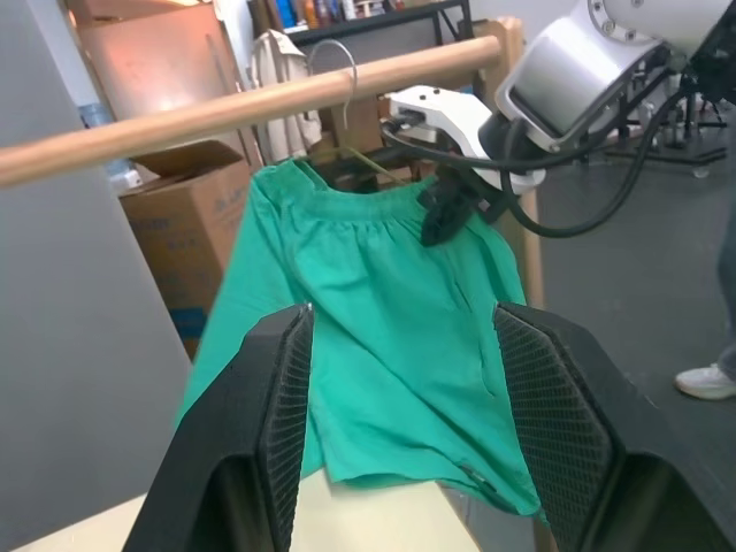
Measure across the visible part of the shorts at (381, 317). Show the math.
Real span ≈ 26.3 cm
Endpoints: (354, 486), (403, 187)
Span in the image = sqrt((403 - 354)^2 + (486 - 187)^2) = 303 px
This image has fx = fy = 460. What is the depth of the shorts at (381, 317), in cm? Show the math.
Distance = focal length * real span / span in the image = 460 * 26.3 / 303 = 39.9 cm
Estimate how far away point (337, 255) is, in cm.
41.8
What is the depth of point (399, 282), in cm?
40.5
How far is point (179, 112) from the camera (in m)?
0.35
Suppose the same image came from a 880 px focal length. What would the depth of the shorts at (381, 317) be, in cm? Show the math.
Distance = focal length * real span / span in the image = 880 * 26.3 / 303 = 76.4 cm
